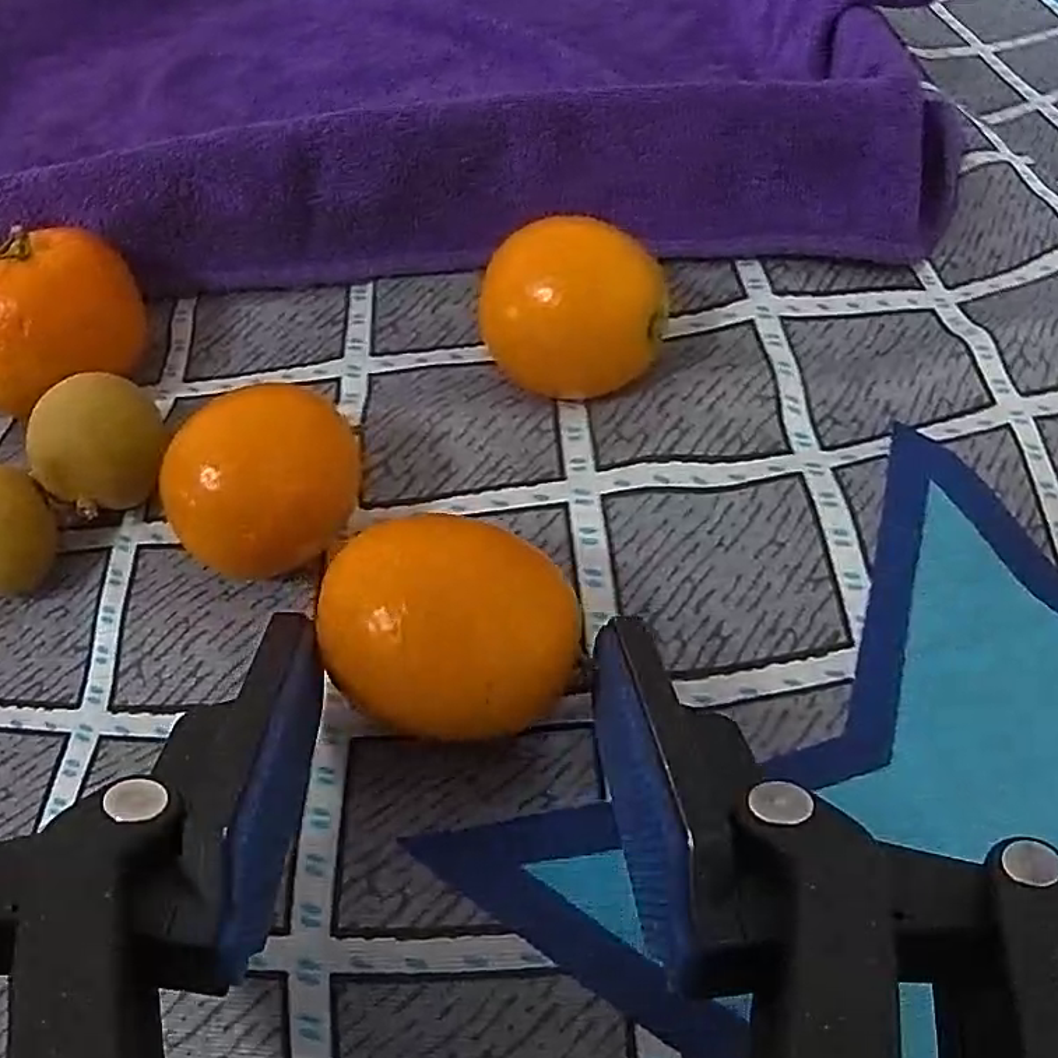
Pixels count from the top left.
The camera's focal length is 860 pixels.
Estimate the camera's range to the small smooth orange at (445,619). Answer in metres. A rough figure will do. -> About 0.10 m
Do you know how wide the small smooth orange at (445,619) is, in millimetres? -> About 34 mm
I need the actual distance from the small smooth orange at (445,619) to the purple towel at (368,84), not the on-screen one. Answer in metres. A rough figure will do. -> About 0.19 m
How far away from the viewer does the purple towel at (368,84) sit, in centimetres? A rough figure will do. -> About 25 cm
